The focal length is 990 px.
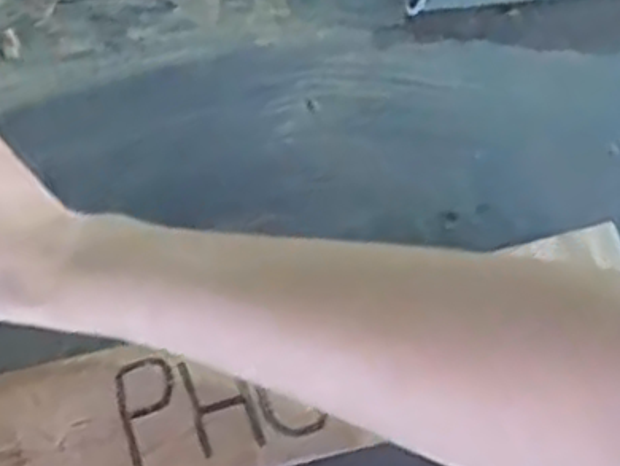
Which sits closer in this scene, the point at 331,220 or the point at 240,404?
the point at 240,404

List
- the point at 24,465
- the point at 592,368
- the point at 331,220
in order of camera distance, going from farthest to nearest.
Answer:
the point at 331,220
the point at 24,465
the point at 592,368

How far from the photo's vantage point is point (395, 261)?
14.32 inches

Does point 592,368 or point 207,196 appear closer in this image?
point 592,368

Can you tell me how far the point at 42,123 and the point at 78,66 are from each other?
1.42 inches

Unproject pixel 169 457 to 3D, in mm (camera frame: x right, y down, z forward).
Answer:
(-63, 100, 439)

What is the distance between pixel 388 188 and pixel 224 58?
111mm

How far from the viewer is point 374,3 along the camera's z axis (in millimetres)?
536

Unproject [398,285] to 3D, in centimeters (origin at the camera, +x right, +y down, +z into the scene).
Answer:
(3.1, 1.9, 36.2)

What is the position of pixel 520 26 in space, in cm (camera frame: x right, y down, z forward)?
(11.2, -11.1, 53.8)

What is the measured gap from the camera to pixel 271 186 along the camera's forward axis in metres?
0.512

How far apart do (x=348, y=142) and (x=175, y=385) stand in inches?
6.20

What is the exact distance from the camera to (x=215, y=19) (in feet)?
1.724

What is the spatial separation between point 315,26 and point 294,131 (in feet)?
0.199

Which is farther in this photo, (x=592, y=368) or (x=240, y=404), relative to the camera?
(x=240, y=404)

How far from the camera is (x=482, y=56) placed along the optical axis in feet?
1.749

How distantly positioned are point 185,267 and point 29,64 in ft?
0.653

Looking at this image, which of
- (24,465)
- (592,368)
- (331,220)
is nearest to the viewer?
(592,368)

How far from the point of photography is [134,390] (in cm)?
44.4

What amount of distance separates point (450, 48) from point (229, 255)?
0.719 feet

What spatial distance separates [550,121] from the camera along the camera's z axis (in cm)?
52.6

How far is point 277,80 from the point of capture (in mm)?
523

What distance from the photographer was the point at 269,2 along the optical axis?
0.530 m
